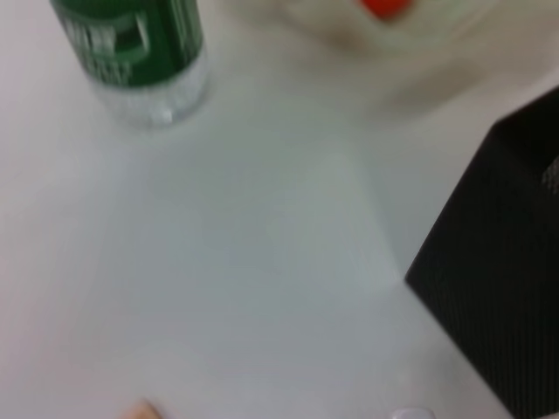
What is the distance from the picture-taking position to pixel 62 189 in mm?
255

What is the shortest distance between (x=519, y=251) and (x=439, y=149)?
4.72 inches

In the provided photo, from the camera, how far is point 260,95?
0.912 ft

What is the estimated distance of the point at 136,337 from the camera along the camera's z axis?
8.87 inches

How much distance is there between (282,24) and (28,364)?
0.212 meters

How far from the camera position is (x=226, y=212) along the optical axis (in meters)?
0.250

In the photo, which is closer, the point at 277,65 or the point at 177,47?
the point at 177,47

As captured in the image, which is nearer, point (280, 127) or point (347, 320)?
point (347, 320)

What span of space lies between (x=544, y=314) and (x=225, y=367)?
124mm

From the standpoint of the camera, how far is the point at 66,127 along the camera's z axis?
0.270 metres

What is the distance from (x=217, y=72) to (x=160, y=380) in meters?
0.159

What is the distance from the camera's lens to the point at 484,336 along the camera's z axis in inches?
7.71

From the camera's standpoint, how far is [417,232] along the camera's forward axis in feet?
0.802

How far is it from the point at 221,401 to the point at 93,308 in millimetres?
69

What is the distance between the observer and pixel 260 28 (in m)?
0.297

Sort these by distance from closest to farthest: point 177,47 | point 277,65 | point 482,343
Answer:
point 482,343 → point 177,47 → point 277,65

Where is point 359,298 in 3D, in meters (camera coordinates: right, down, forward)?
(0.032, 0.038, 0.232)

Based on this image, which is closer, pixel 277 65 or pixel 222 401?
pixel 222 401

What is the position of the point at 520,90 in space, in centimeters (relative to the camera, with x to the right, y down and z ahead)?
(12.2, -6.3, 27.8)

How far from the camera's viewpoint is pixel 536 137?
0.158 m

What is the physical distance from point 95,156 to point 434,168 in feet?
0.547

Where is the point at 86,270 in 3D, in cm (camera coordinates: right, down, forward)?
(-8.9, 2.7, 23.9)

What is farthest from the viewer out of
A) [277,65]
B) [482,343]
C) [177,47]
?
[277,65]
